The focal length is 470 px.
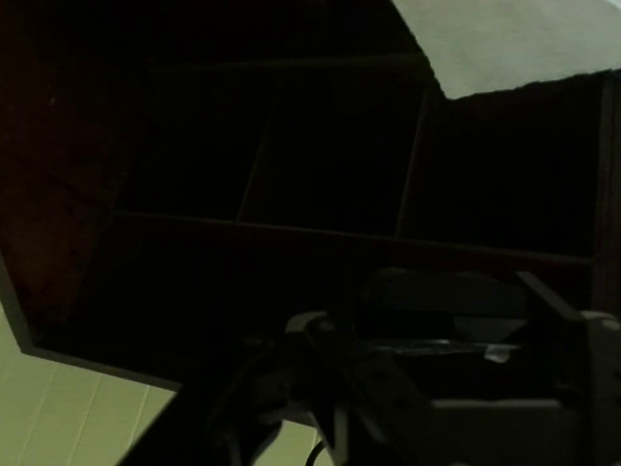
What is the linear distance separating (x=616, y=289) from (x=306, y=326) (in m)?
0.201

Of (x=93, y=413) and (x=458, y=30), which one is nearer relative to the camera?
(x=458, y=30)

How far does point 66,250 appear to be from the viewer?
0.356 meters

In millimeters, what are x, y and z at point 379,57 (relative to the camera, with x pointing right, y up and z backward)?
(49, 123, -330)

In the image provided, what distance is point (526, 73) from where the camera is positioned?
0.294 metres

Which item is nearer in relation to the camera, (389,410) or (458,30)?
(389,410)

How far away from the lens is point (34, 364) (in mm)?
697

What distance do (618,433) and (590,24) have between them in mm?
249

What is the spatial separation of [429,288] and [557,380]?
0.145ft

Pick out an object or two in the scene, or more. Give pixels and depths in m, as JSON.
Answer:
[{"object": "remote control", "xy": [444, 295], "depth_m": 0.147}]

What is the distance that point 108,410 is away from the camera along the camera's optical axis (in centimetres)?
62.6

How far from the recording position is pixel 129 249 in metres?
0.373

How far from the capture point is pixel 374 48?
32.5cm

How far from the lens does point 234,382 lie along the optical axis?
102 millimetres

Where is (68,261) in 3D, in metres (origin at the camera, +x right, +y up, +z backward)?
(-0.173, -0.021, -0.358)

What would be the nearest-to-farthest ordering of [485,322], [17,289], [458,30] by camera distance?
[485,322] < [458,30] < [17,289]

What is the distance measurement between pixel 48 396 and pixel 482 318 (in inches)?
27.16

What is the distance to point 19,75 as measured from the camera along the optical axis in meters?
0.316
